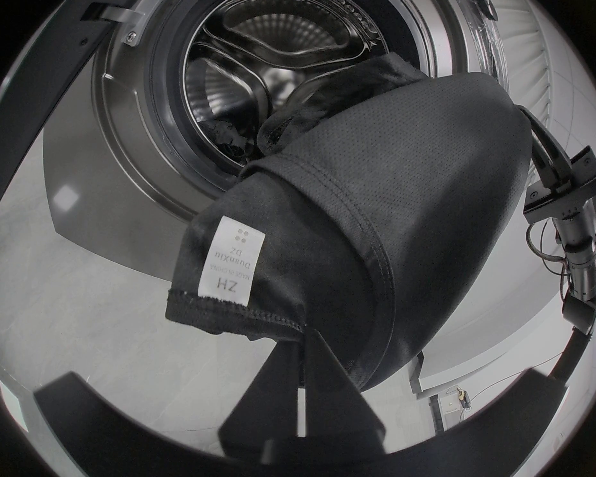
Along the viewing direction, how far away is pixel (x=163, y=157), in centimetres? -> It's roughly 14.8 cm from the lens.
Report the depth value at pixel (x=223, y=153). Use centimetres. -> About 24.3 cm.
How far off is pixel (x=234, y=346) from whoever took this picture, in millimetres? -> Roughly 374 mm from the viewpoint.
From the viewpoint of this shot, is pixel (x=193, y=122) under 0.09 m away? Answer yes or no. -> no
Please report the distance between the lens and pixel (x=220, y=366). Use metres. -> It's roughly 0.316 m from the lens.
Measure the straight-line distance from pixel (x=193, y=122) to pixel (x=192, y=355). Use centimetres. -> roughly 44.7 cm
